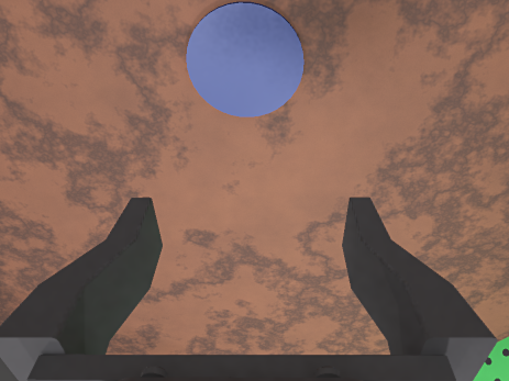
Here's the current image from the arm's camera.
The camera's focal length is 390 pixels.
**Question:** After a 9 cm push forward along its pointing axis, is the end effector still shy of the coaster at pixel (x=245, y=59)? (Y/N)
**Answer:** Y

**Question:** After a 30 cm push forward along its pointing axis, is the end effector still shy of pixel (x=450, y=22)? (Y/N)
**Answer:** N

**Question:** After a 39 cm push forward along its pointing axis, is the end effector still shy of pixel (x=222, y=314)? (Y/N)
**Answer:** N

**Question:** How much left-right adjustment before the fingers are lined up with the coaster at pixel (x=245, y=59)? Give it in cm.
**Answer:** 1.1 to the left

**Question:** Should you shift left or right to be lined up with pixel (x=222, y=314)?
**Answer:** left

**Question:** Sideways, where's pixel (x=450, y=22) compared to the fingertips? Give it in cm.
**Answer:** 13.0 to the right

